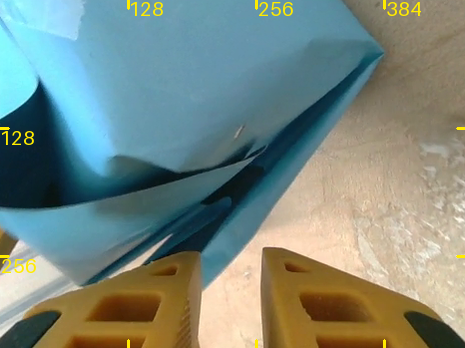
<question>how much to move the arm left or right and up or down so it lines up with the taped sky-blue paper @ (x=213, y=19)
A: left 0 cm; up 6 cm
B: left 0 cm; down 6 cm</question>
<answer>A</answer>
